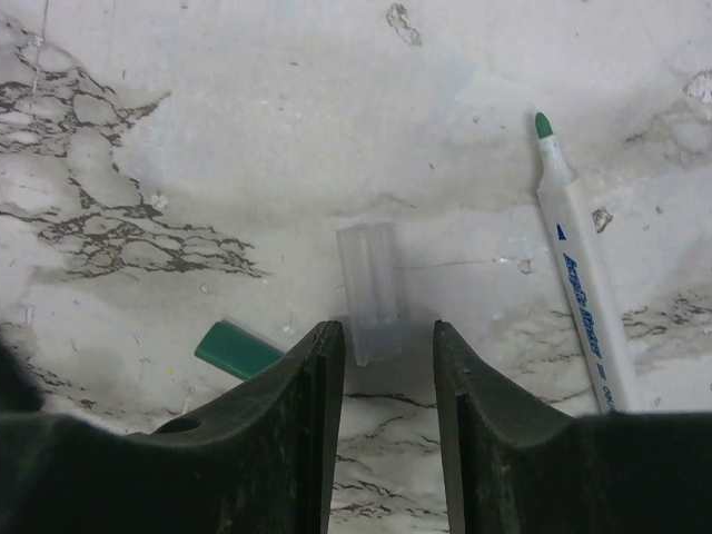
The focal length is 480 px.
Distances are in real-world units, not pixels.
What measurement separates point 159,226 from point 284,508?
0.344 ft

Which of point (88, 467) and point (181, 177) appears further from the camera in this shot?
point (181, 177)

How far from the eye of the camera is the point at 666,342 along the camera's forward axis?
0.14 m

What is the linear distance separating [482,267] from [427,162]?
3.5 cm

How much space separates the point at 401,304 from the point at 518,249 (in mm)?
40

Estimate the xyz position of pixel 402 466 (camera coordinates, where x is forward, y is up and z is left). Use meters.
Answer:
(0.163, -0.068, -0.016)

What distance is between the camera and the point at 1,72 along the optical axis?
0.15 metres

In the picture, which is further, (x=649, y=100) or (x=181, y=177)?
(x=181, y=177)

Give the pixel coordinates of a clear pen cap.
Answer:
[369,289]

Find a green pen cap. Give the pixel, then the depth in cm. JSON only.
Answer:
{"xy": [237, 348], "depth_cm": 15.1}

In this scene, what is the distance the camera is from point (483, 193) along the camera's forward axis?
0.14 m

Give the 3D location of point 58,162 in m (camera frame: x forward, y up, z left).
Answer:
(0.152, 0.031, 0.088)

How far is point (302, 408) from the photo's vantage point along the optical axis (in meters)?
0.08

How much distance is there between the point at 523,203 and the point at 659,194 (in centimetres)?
4.0

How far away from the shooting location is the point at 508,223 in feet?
0.46

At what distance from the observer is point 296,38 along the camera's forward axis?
0.14 m

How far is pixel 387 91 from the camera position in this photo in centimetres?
13.6

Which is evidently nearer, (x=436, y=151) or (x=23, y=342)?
(x=436, y=151)

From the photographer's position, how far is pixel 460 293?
0.15 m
